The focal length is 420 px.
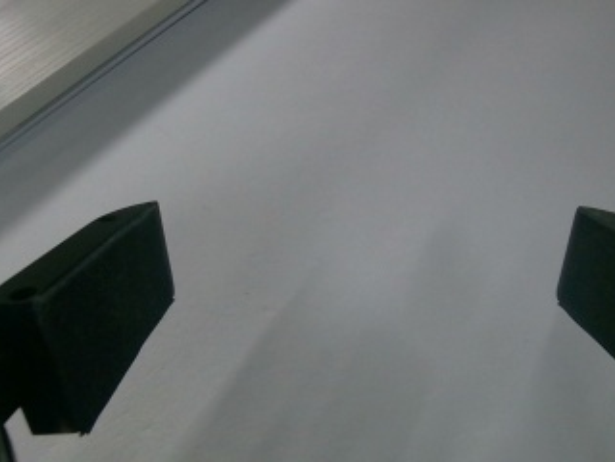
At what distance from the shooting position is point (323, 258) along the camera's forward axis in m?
0.149

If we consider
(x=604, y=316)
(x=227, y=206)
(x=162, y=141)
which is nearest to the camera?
(x=604, y=316)

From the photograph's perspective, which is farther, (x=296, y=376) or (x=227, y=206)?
(x=227, y=206)

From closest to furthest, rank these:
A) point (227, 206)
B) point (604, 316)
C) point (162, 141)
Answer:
point (604, 316)
point (227, 206)
point (162, 141)

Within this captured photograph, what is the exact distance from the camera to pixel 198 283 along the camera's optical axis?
0.488 ft

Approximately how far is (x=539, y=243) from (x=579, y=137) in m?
0.057

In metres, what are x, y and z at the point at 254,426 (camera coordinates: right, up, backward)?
(-0.015, -0.057, -0.123)

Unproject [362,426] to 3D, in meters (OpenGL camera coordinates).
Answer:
(0.016, -0.057, -0.120)

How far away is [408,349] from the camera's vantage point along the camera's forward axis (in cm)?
12.9

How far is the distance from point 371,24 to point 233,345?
0.174 m

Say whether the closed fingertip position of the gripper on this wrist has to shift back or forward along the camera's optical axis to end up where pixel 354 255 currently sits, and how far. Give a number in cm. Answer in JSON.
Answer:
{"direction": "forward", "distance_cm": 3.7}

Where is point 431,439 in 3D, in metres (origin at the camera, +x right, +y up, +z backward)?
(0.035, -0.059, -0.116)

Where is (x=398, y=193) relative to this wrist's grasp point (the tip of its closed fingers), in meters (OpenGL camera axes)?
(0.018, 0.017, -0.049)

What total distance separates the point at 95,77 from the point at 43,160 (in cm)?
4.9

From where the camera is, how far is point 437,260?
143 mm

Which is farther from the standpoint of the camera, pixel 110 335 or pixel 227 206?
pixel 227 206

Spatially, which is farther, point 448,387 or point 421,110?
point 421,110

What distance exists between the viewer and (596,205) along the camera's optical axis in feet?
0.488

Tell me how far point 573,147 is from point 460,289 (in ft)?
0.272

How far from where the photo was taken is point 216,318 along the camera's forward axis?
14.2cm

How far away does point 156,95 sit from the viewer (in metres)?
0.201

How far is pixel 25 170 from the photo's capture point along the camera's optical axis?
0.185 meters

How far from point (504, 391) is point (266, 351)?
0.242 ft

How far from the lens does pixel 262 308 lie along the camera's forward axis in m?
0.142

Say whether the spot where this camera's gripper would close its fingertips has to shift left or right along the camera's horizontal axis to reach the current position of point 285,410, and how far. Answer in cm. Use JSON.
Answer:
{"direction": "left", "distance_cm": 2.4}

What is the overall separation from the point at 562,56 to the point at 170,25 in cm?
19.9

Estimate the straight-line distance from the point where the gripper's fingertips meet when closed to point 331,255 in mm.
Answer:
40
